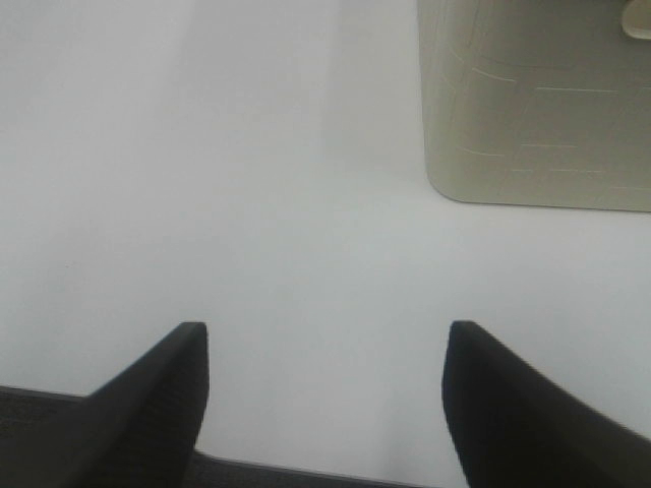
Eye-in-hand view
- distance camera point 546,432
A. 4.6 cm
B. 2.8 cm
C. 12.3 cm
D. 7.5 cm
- D.
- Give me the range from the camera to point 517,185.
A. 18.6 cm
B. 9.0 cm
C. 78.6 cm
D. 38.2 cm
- D.
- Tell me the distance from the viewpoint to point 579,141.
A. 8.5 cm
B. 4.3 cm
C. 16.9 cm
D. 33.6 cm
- D.
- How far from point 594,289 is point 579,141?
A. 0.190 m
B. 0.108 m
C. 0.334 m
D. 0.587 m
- B.
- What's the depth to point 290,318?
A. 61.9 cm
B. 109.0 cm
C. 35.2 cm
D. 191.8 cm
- C.
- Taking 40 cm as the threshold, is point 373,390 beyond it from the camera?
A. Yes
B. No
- B.
